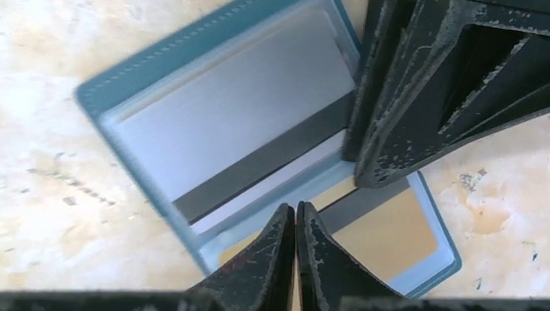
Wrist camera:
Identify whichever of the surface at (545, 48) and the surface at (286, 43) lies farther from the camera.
the surface at (286, 43)
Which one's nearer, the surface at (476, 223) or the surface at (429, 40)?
the surface at (429, 40)
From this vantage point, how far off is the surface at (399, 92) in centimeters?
13.2 cm
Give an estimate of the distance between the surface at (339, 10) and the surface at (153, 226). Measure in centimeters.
11.4 cm
